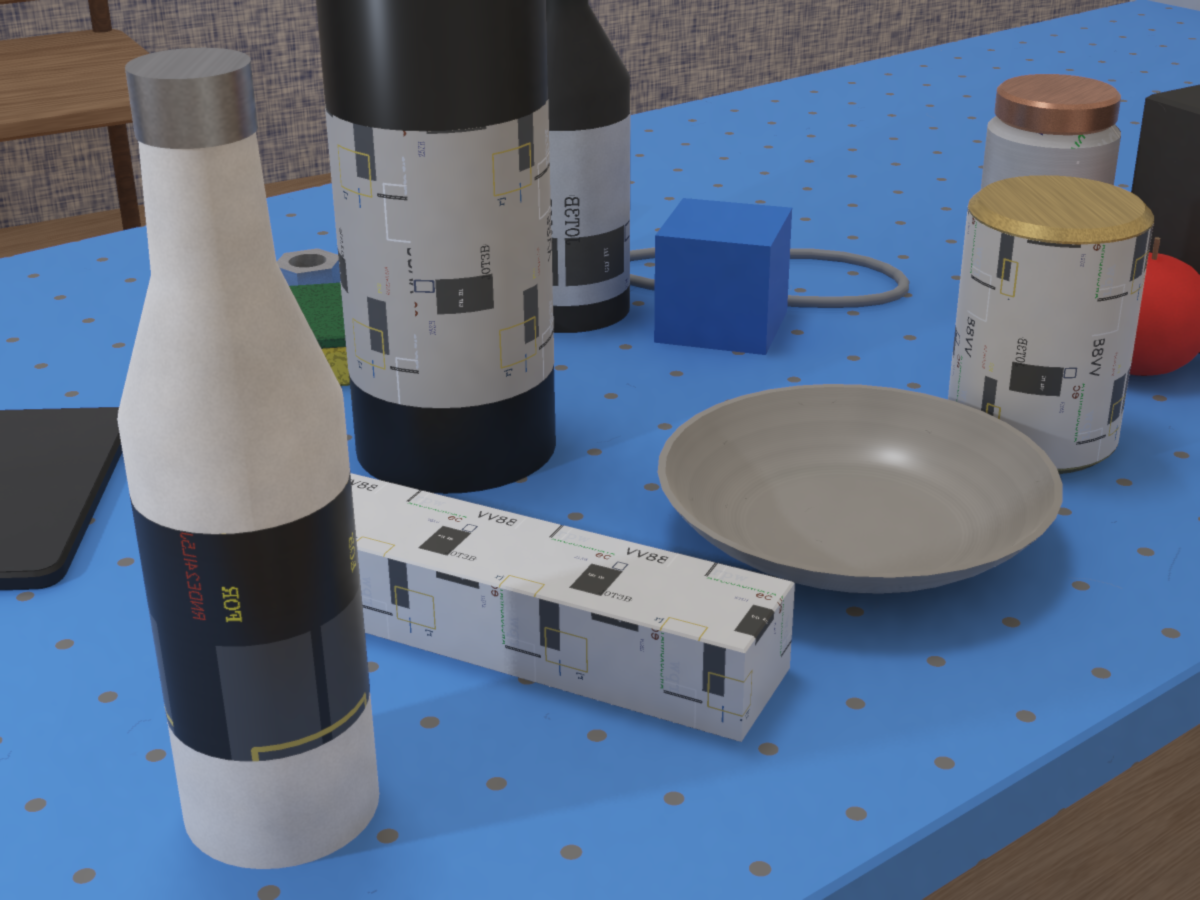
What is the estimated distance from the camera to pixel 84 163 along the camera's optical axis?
301.1cm

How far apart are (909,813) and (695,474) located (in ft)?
0.639

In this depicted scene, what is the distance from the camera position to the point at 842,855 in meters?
0.481

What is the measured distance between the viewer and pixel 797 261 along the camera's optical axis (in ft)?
2.974

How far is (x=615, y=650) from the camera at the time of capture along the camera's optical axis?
534 mm

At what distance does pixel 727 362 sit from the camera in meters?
0.788

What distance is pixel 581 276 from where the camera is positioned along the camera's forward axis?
0.808 meters

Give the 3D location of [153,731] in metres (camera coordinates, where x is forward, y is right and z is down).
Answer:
(0.536, -0.148, 0.093)

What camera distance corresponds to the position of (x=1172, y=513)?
657mm

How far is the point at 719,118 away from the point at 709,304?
1.309ft

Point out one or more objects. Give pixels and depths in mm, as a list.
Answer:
- box (572, 608): 535 mm
- can (1051, 310): 648 mm

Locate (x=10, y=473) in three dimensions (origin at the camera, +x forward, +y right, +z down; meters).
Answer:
(0.677, -0.246, 0.010)

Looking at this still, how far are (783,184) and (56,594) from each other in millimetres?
570

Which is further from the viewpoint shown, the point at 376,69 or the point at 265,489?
the point at 376,69

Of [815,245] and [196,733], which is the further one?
[815,245]

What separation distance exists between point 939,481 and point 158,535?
1.148 ft

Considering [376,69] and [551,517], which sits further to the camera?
[551,517]

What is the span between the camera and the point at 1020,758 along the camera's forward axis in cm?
52.0
